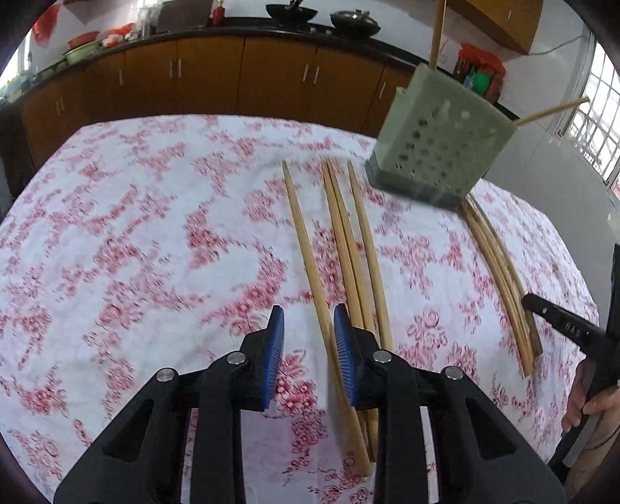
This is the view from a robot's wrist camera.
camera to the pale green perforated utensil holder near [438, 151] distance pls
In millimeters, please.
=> Approx. 202 millimeters
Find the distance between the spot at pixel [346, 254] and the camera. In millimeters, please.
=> Approx. 174 millimeters
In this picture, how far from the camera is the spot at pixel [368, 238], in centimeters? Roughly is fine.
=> Approx. 19 centimeters
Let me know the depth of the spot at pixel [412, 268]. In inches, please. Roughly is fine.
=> Approx. 7 inches
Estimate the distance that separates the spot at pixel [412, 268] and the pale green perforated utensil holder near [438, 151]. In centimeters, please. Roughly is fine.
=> Approx. 13 centimeters
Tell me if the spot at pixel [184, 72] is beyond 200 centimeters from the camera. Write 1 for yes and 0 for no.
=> 0
